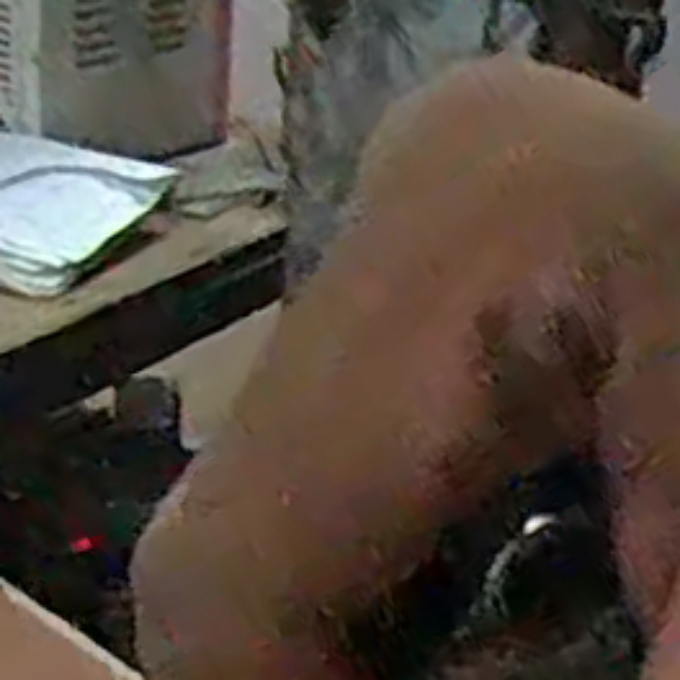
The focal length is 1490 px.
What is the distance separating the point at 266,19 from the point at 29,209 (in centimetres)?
37.5

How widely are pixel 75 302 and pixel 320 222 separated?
234mm

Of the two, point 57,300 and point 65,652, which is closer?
point 65,652

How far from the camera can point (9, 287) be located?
1.06 meters

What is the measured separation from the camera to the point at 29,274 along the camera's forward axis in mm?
1070

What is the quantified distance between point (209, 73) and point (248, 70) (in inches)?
1.84

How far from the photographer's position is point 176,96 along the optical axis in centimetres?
134.9

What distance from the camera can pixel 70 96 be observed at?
4.138 ft

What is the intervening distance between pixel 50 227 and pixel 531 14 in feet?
1.28

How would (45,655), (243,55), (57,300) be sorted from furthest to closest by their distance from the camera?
(243,55) → (57,300) → (45,655)

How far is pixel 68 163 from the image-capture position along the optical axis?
1.18m

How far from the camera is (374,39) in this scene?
1.03 meters

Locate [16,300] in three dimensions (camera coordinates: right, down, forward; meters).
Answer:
(-0.227, -0.028, 1.058)

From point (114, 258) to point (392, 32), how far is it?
279 millimetres

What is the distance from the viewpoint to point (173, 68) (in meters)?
1.32

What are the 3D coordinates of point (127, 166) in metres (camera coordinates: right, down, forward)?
(-0.168, -0.138, 1.183)

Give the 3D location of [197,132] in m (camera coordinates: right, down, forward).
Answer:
(-0.133, -0.193, 1.389)

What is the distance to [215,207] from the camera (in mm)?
1218

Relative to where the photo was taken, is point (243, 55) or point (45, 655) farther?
point (243, 55)

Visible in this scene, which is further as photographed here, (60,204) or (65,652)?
(60,204)

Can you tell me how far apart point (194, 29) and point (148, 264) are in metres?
0.27

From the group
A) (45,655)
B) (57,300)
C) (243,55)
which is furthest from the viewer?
(243,55)

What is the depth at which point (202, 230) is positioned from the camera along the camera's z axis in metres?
1.19
